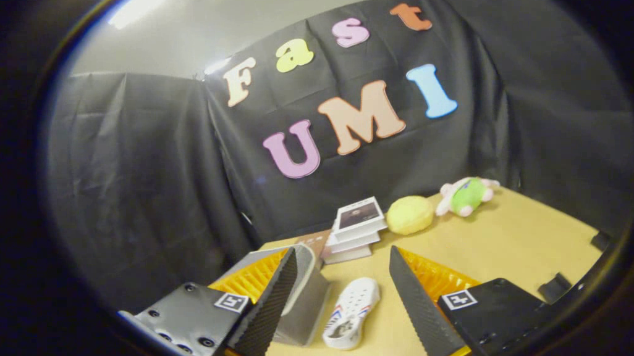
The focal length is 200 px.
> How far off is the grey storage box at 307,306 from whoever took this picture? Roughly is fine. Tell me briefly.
Roughly 37 cm.
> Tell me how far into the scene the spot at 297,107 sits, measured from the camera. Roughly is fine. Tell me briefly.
Roughly 111 cm.
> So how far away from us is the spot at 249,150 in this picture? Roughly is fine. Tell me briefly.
125 cm, roughly.
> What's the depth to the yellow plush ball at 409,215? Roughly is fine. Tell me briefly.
Depth: 60 cm.
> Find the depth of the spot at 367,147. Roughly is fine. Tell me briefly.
Estimated at 105 cm.
